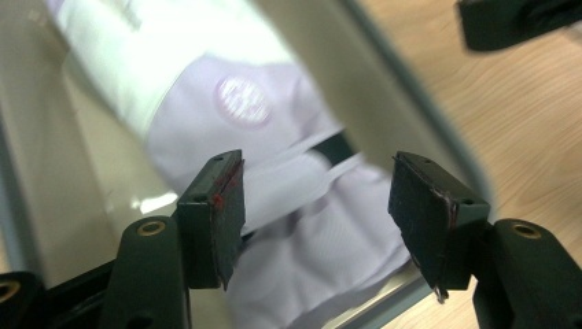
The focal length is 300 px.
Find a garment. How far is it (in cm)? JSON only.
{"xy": [201, 78], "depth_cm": 13.6}
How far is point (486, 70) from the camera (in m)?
0.299
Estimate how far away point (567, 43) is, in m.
0.335
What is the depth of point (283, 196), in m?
0.122
